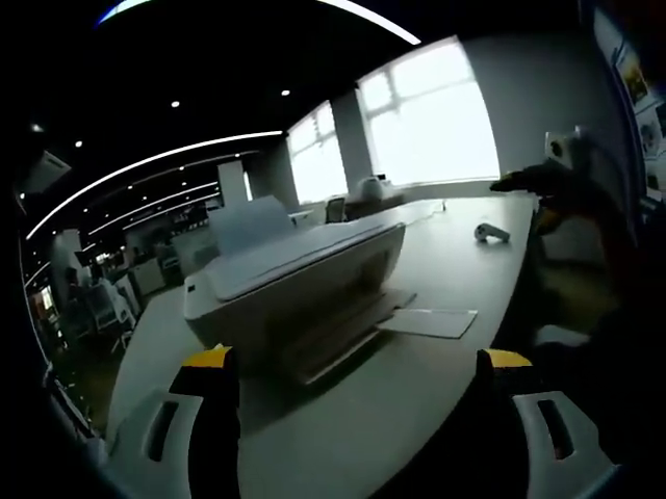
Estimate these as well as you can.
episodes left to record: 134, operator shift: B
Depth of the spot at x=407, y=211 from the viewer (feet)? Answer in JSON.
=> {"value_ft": 5.0}
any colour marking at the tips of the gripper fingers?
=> Yes, each fingertip has a yellow-orange patch on it.
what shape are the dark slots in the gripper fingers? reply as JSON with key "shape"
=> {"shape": "elongated with rounded ends"}
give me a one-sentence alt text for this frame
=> A wide-angle gripper view of a printer on a white table in a dim office with bright windows behind it.
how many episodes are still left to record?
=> There are 134 episodes left to record.
